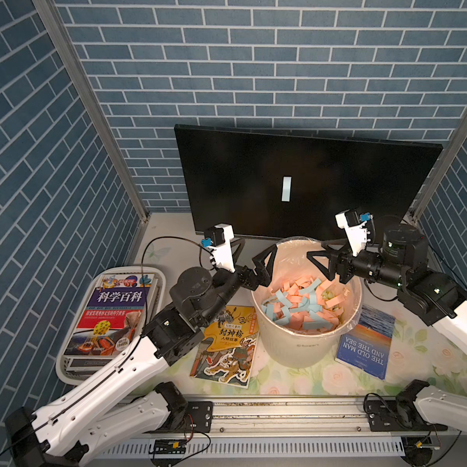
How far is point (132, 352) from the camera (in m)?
0.465
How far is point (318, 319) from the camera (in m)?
0.798
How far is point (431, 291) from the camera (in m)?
0.475
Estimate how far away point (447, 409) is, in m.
0.567
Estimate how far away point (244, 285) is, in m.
0.587
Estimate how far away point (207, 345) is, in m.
0.865
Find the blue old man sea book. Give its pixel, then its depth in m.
(365, 344), 0.862 m
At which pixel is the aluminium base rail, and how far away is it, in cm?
(333, 424), 74.4 cm
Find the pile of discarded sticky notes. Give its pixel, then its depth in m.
(305, 304), 0.804 m
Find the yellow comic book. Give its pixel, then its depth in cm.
(225, 355), 83.8 cm
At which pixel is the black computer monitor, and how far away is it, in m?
(270, 184), 0.745 m
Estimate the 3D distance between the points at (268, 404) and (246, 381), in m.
0.085
